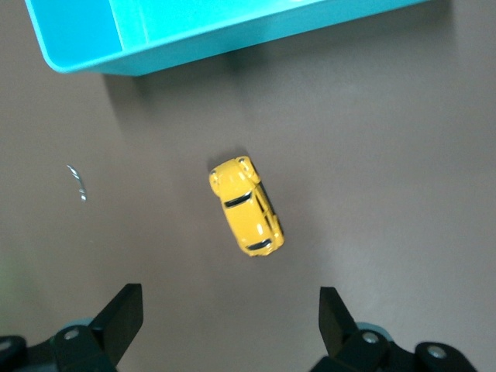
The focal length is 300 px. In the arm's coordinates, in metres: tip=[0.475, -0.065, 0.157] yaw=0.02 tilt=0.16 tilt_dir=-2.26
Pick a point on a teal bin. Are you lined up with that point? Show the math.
Teal bin: pixel (135, 38)
Spot straight below the gripper: (254, 223)
Offset right in the image: about -0.118 m
Offset up in the image: about 0.182 m
Image right, in the arm's axes = (cos(yaw), sin(yaw)) = (cos(0.02), sin(0.02)) = (1.000, 0.020)
Image up, in the arm's axes = (-sin(yaw), cos(yaw)) = (-0.020, 1.000)
Move = offset right * image right + offset up * image up = -0.118 * (1.000, 0.020) + 0.182 * (-0.020, 1.000) = (-0.122, 0.180) m
New position = tip + move = (0.475, -0.065) + (-0.122, 0.180) = (0.353, 0.115) m
Length of the move = sqrt((-0.122)^2 + 0.180^2) = 0.217 m
Lined up (within 0.02 m)? 0.217 >= 0.02, so no
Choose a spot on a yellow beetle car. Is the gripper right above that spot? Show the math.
Yellow beetle car: pixel (235, 180)
Spot straight below the gripper: (254, 223)
Offset right in the image: about -0.019 m
Offset up in the image: about 0.043 m
Image right, in the arm's axes = (cos(yaw), sin(yaw)) = (cos(0.02), sin(0.02)) = (1.000, 0.020)
Image up, in the arm's axes = (-sin(yaw), cos(yaw)) = (-0.020, 1.000)
Move = offset right * image right + offset up * image up = -0.019 * (1.000, 0.020) + 0.043 * (-0.020, 1.000) = (-0.020, 0.043) m
New position = tip + move = (0.475, -0.065) + (-0.020, 0.043) = (0.455, -0.022) m
Length of the move = sqrt((-0.020)^2 + 0.043^2) = 0.047 m
Lined up (within 0.02 m)? 0.047 >= 0.02, so no
